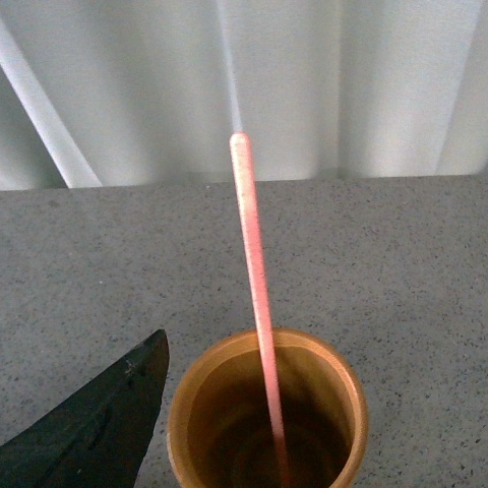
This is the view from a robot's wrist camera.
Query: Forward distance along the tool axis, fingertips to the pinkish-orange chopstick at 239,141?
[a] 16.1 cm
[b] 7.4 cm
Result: b
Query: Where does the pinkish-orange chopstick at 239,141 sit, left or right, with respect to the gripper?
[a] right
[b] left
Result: b
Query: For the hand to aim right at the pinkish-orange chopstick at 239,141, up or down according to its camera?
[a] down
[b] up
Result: b
